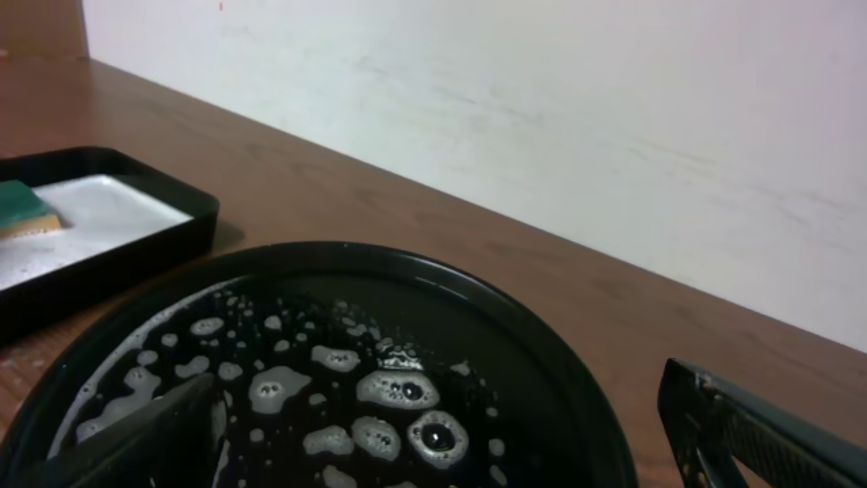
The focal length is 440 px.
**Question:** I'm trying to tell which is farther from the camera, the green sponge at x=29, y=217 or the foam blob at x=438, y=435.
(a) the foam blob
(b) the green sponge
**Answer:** b

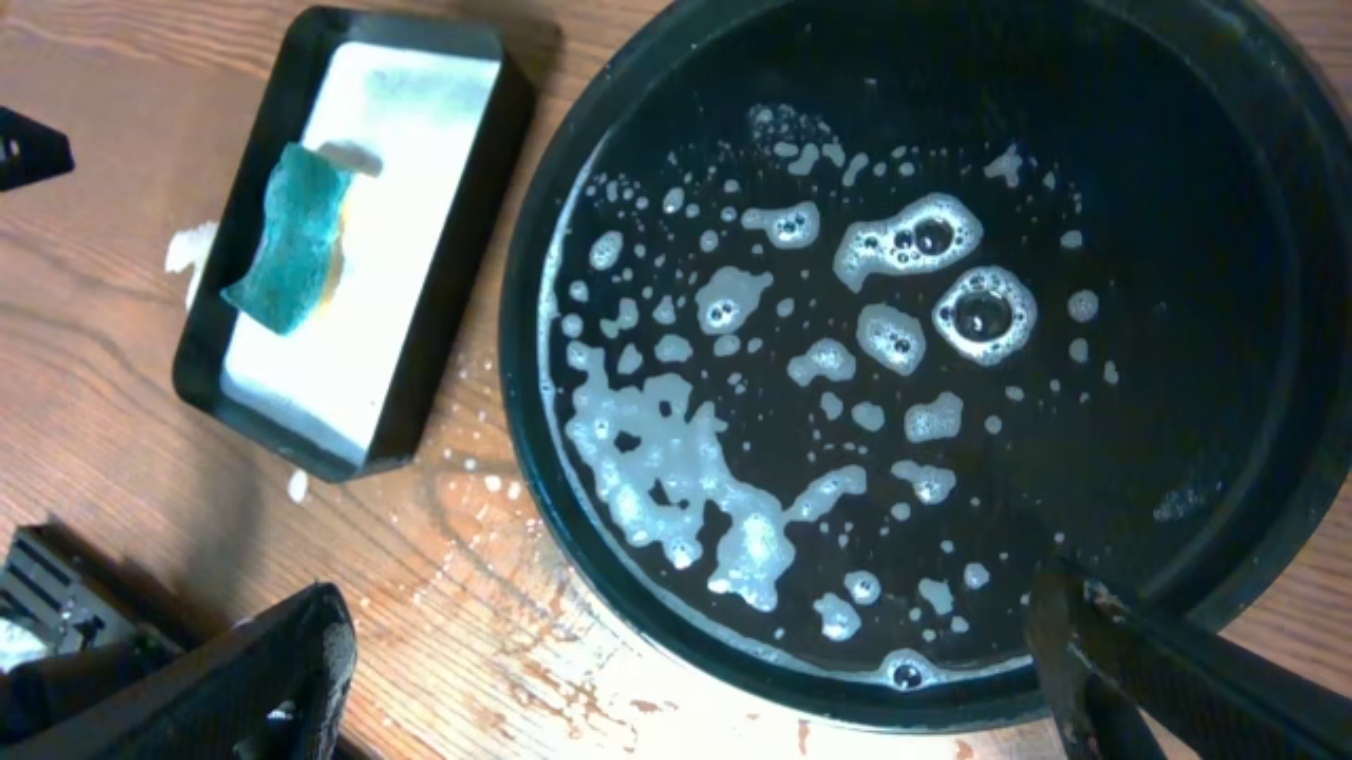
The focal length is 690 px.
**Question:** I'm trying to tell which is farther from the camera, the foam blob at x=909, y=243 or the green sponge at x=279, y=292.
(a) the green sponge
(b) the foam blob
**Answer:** a

